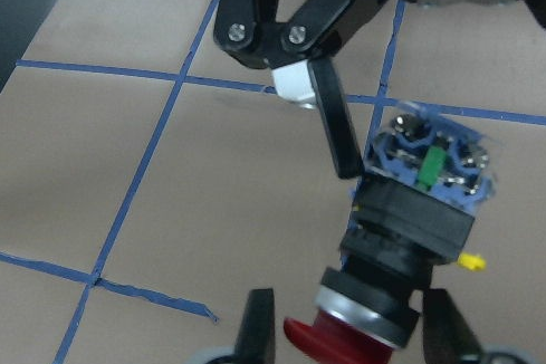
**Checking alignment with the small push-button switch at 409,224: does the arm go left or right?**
right

